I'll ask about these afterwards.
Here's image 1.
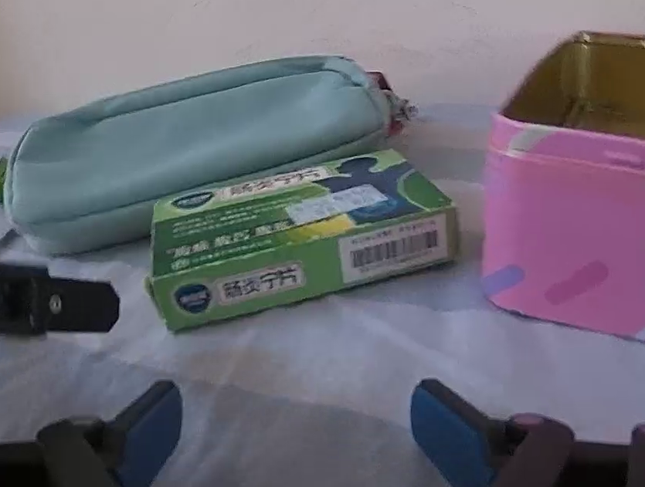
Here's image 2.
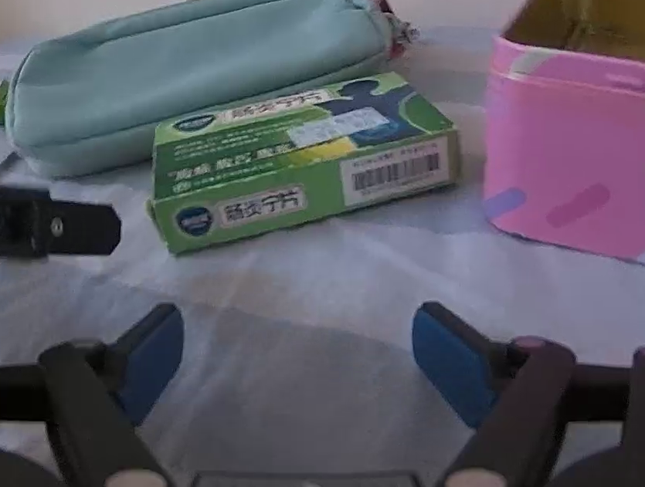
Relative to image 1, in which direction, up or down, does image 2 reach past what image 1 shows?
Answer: down
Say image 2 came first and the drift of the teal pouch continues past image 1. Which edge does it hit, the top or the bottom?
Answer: the bottom
